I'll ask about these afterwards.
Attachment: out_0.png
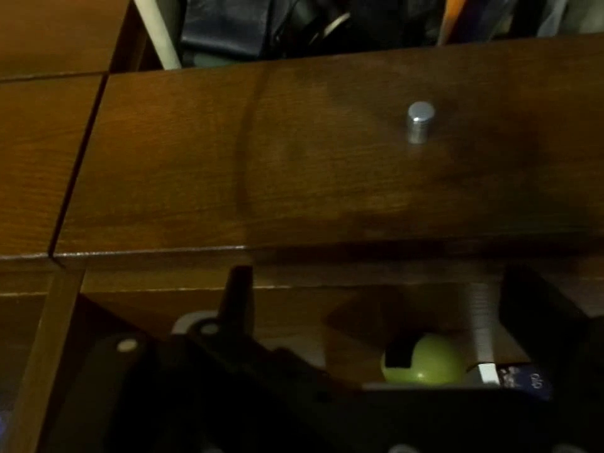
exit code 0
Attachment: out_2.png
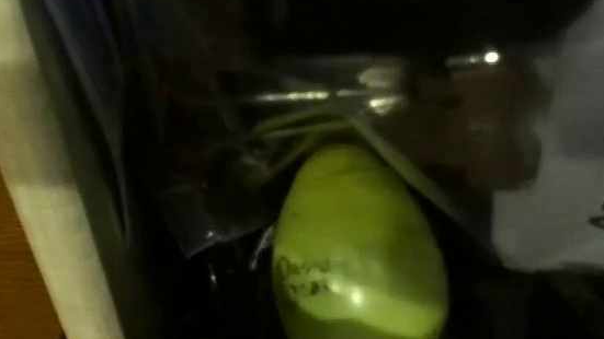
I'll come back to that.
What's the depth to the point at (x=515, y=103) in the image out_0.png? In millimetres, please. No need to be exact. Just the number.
227

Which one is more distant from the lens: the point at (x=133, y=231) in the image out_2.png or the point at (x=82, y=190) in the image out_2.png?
point at (x=133, y=231) in the image out_2.png

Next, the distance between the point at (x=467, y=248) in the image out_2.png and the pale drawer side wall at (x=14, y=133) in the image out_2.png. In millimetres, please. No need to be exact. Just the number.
101

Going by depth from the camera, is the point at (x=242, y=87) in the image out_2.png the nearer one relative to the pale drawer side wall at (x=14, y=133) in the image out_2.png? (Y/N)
N

